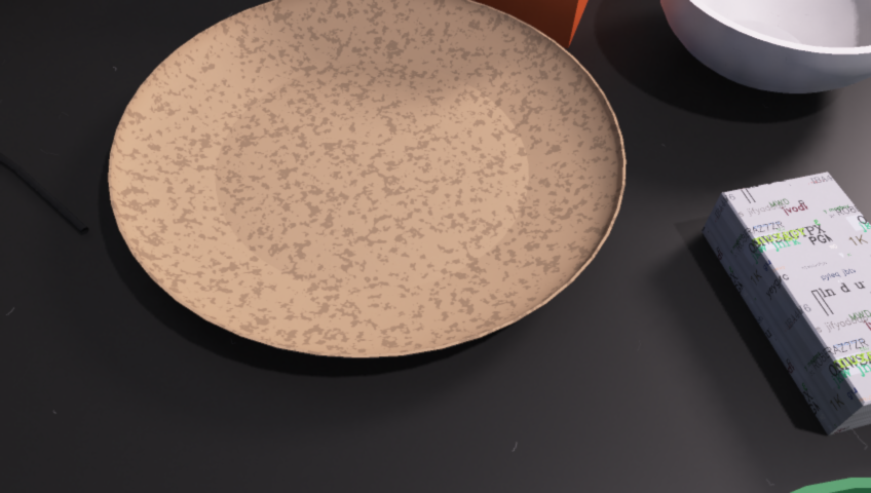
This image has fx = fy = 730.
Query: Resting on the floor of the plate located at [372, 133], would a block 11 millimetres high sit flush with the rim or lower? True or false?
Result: true
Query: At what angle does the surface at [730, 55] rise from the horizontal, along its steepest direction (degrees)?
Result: 74 deg
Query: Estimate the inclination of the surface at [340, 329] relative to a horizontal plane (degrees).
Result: 20 deg
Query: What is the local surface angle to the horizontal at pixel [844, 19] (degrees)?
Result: 44 deg
